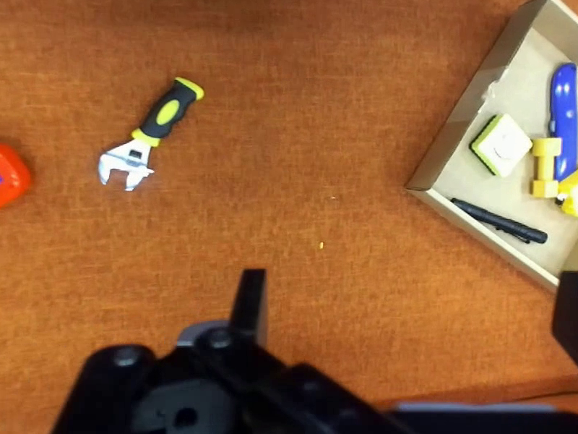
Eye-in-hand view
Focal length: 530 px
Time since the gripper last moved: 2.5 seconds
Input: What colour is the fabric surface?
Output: Orange-brown
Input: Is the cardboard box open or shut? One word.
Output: Open
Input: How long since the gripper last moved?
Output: 2.5 seconds
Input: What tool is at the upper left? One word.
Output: Wrench
Input: is the point located at (286, 179) further away than 40 cm from cam
Return a boolean.
Output: true
